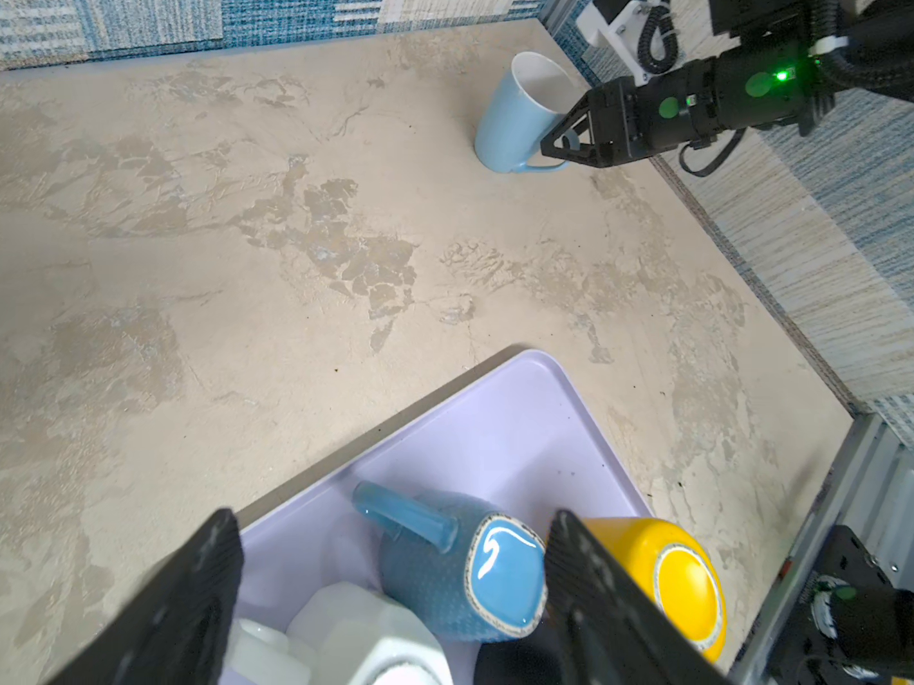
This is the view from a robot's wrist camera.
How much do the fingers need to go left or right to get in line with the lilac tray at 506,424, in mm? Tell me briefly.
Probably 92 mm right.

fingertips to the lilac tray at 506,424, forward component along the gripper's axis only, in mm? Tell me briefly.
227 mm.

